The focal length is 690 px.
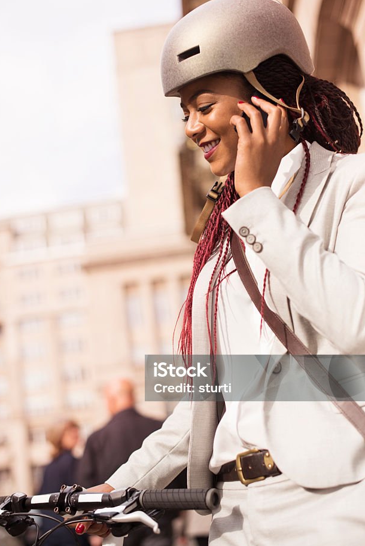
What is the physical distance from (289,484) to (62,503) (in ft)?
1.84

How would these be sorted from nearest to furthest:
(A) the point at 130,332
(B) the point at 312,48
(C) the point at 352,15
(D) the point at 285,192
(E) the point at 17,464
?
1. (D) the point at 285,192
2. (C) the point at 352,15
3. (B) the point at 312,48
4. (A) the point at 130,332
5. (E) the point at 17,464

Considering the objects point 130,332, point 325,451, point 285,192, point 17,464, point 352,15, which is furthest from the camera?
point 17,464

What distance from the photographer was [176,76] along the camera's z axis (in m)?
1.74

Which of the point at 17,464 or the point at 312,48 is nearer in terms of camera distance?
the point at 312,48

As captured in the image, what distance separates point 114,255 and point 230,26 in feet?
153

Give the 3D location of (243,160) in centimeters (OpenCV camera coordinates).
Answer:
(13, -24, 149)

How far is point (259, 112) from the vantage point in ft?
5.18

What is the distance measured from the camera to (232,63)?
5.53 ft

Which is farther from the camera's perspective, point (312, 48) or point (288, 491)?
point (312, 48)

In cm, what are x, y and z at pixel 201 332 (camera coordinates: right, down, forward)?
(5, 14, 167)

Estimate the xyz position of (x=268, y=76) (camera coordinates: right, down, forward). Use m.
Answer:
(0.22, -0.49, 1.73)

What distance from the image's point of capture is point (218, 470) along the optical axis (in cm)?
160

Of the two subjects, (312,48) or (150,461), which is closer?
(150,461)

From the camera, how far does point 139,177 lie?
190 feet

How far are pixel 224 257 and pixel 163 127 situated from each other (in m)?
56.7

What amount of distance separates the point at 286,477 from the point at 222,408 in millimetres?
336

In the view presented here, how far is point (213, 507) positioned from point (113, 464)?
15.8 feet

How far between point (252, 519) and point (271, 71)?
42.0 inches

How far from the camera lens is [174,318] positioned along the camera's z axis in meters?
47.5

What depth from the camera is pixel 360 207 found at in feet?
4.77

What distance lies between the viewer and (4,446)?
7830 cm

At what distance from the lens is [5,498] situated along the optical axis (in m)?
1.76
